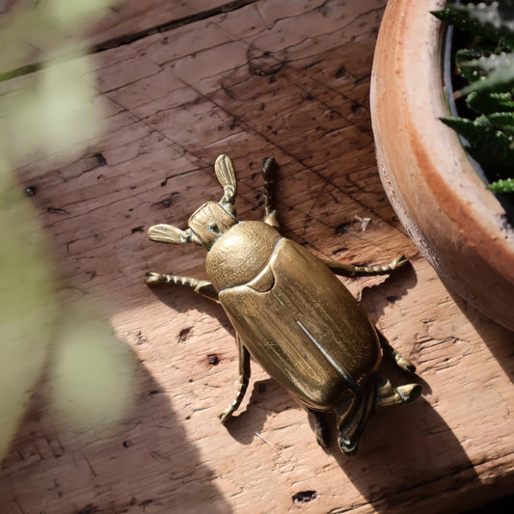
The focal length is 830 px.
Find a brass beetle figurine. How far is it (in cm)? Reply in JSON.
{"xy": [290, 311], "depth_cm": 27.5}
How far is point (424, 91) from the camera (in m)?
0.236
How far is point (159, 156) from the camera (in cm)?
31.1
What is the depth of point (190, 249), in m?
0.310
